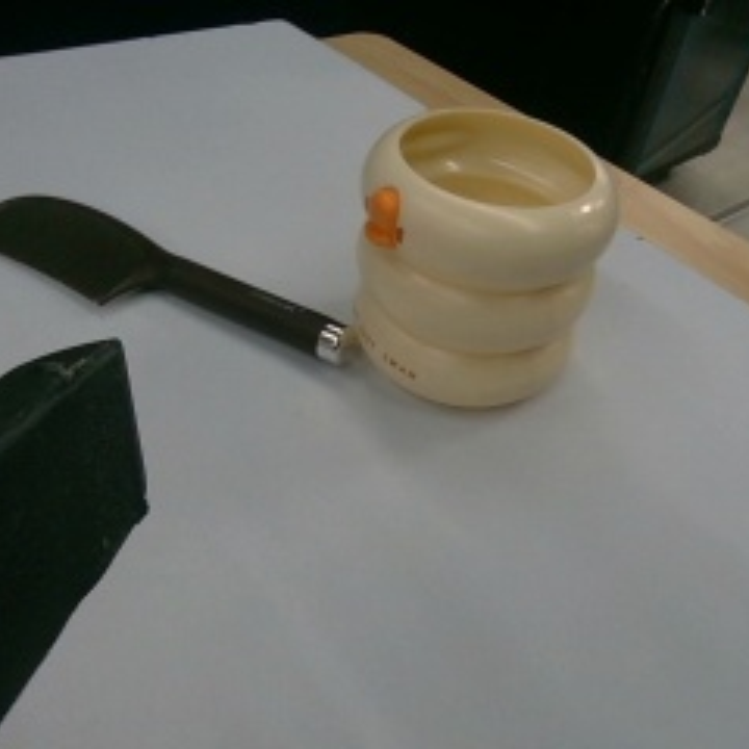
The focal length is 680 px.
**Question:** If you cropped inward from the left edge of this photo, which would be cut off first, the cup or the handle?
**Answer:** the handle

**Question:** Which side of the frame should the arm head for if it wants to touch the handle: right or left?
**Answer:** left

